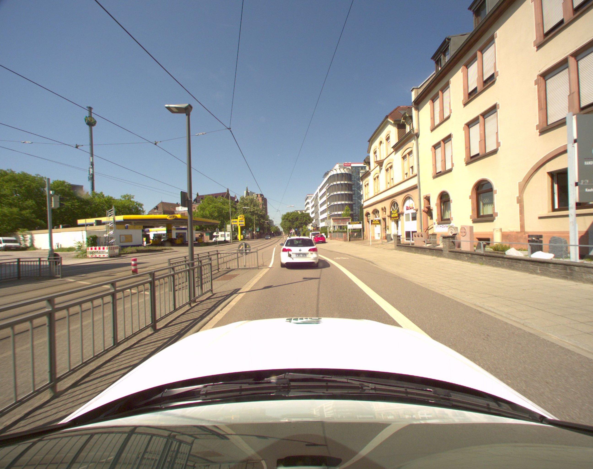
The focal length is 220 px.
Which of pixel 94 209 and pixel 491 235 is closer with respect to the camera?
pixel 491 235

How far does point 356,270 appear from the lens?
904 cm

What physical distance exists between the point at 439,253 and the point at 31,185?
273ft

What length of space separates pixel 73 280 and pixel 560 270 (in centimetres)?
1680

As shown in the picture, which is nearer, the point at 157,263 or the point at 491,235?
the point at 491,235

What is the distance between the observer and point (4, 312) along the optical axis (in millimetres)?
5185

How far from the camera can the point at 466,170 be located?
12774 millimetres

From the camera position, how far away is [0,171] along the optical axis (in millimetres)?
52370

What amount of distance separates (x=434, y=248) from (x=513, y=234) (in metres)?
3.25

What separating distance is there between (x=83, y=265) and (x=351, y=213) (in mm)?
62665

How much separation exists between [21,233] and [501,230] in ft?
215

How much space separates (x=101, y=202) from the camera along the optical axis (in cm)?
6726

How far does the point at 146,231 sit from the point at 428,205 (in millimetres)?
74893

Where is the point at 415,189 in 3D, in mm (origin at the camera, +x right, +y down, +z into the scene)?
(9433, -3554, 18162)

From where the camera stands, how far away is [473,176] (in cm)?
1228

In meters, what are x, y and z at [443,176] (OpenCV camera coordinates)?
(9.51, -3.75, 14.84)

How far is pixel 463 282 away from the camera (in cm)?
620

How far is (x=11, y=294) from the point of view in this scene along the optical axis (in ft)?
24.1

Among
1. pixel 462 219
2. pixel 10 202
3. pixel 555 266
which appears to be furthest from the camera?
pixel 10 202

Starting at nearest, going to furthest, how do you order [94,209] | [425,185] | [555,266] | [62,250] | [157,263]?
[555,266], [157,263], [425,185], [62,250], [94,209]

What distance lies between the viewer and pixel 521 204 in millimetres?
9736

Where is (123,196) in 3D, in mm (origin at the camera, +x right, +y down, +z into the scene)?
(-58925, -12078, 73721)

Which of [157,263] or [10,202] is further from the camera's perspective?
[10,202]
